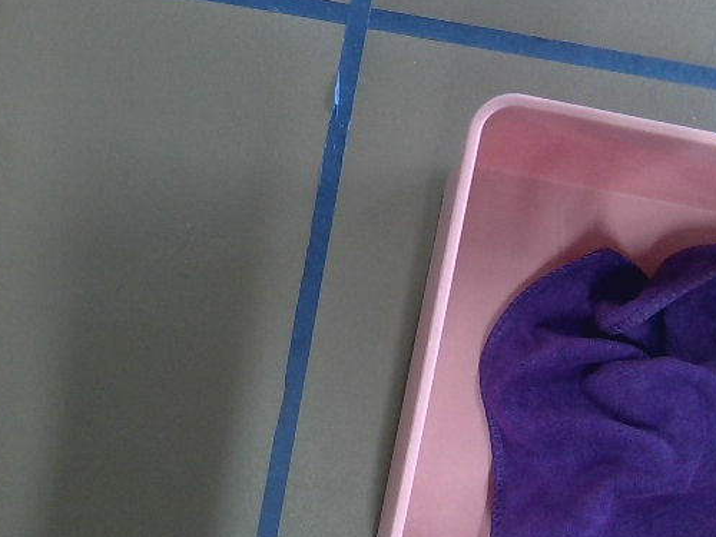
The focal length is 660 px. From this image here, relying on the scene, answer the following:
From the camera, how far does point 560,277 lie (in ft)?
1.049

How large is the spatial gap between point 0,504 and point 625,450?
300mm

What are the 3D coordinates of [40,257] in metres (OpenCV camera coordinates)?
(-0.156, -0.006, 0.323)

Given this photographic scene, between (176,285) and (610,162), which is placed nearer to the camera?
(610,162)

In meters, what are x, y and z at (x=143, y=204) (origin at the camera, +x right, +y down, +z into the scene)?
(-0.105, -0.032, 0.324)

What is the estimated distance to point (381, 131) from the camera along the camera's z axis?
32.5 centimetres

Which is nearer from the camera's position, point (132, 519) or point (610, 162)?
point (610, 162)

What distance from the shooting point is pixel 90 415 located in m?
0.327

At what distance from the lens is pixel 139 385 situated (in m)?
0.328

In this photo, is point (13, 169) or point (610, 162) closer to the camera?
point (610, 162)

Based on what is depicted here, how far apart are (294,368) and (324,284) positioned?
45 mm

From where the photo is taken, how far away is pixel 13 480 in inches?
12.89

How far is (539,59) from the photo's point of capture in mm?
325

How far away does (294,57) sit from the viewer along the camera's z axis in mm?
323

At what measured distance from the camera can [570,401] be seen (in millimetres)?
306

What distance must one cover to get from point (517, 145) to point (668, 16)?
12.4 centimetres

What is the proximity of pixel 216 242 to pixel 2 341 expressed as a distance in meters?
0.116
